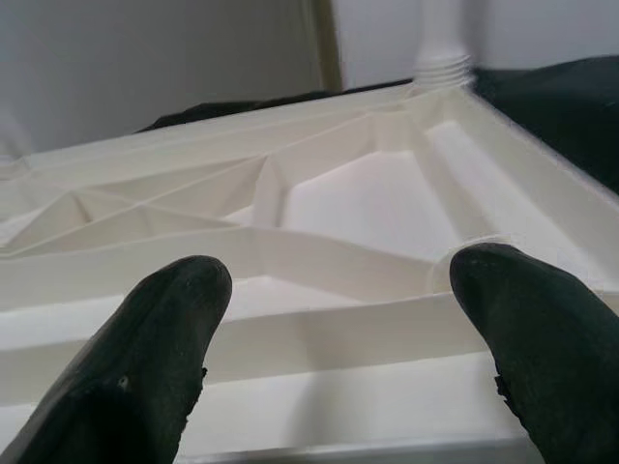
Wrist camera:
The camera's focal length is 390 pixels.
**Question:** Please report the distance between the lens and the surface at (362,376).
**Answer:** About 14.5 cm

**Question:** Okay, the surface at (565,414) versus the surface at (575,234): which one's closer to the camera?
**Answer:** The surface at (565,414)

**Question:** How far does the surface at (157,275) lie from the point of view of this shot?
**Answer:** About 8.0 cm

**Question:** Estimate, in the real 3D scene, the distance from the surface at (565,414) to the surface at (555,333).
**Answer:** About 1.2 cm

**Question:** From the camera, how far is the surface at (516,177)?
**Answer:** About 22.0 cm

**Question:** How far does the camera sit from the surface at (555,333)?
**Answer:** About 6.5 cm

